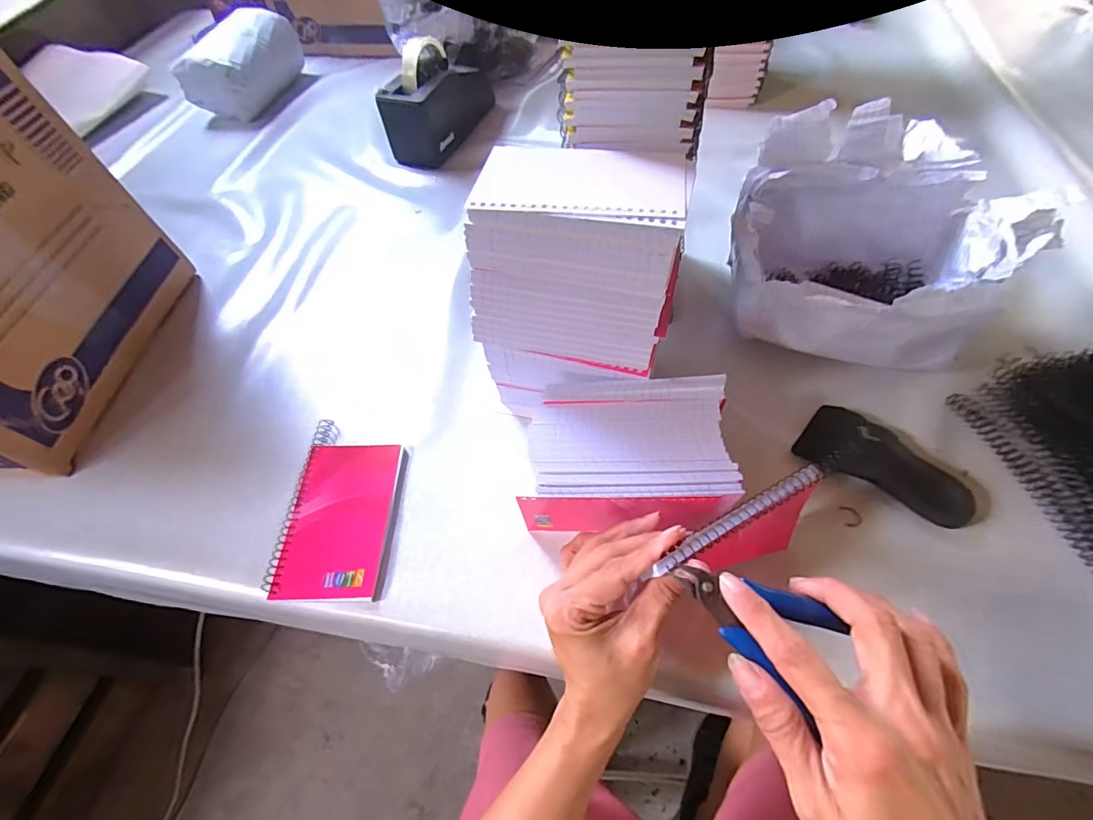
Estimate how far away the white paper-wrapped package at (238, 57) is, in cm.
81.2
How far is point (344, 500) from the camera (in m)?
0.391
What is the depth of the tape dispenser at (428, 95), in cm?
67.6
